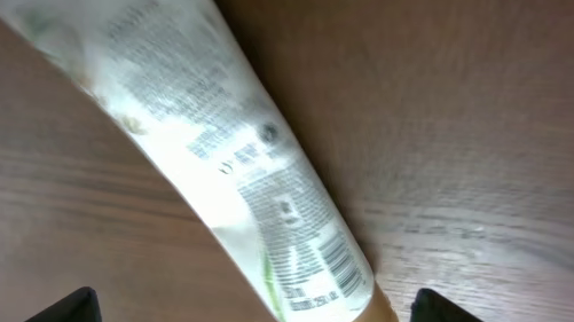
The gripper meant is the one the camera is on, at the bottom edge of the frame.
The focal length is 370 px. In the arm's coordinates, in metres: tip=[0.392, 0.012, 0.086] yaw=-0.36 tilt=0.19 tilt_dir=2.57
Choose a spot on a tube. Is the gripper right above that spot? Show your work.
Tube: pixel (125, 24)
Going straight down, the gripper lands at: (280, 197)
Gap right in the picture ≈ -0.055 m
Gap up in the picture ≈ 0.067 m
Picture right, in the arm's axes = (cos(yaw), sin(yaw)) = (cos(-0.36), sin(-0.36)) = (0.936, -0.352)
Picture up, in the arm's axes = (-sin(yaw), cos(yaw)) = (0.352, 0.936)
Move = gap right · picture right + gap up · picture up = -0.055 · (0.936, -0.352) + 0.067 · (0.352, 0.936) = (-0.028, 0.082) m
New position = tip + move = (0.392, 0.012) + (-0.028, 0.082) = (0.364, 0.094) m
Distance to move = √((-0.028)² + 0.082²) = 0.087 m
Lined up (within 0.02 m)? 0.087 ≥ 0.02, so no
